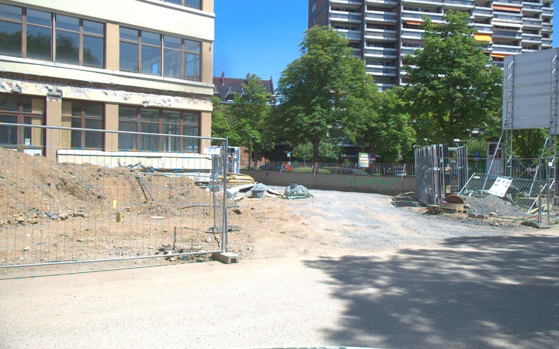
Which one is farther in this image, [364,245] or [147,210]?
[147,210]

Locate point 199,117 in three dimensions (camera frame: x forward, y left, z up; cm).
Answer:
(2934, 527, 324)

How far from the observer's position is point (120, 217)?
12.1 m

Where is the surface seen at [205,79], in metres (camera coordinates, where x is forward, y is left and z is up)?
(29.32, 4.89, 5.49)

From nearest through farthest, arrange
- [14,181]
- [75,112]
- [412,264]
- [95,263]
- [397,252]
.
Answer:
[95,263] < [412,264] < [397,252] < [14,181] < [75,112]

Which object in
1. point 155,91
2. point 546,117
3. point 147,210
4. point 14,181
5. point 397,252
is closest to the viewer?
point 397,252

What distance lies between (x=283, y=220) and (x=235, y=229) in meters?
2.54

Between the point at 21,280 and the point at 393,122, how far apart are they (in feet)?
168

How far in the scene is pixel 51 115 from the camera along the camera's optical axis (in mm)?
23905

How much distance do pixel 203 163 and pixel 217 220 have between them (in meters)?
16.1

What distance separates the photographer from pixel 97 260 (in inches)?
303

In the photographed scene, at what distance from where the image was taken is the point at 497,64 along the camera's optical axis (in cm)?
2766

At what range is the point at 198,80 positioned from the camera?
95.8 feet

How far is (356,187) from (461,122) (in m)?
7.80

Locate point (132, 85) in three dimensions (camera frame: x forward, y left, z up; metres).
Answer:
(26.38, 8.52, 4.62)

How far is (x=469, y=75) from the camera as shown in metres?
28.9

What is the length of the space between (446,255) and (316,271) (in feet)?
9.99

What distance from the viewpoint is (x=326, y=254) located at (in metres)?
8.76

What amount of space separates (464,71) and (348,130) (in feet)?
31.2

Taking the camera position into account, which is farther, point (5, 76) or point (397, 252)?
point (5, 76)

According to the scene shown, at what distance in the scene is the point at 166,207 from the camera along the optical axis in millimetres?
14368

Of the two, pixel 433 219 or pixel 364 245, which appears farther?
pixel 433 219

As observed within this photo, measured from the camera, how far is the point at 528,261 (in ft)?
27.5
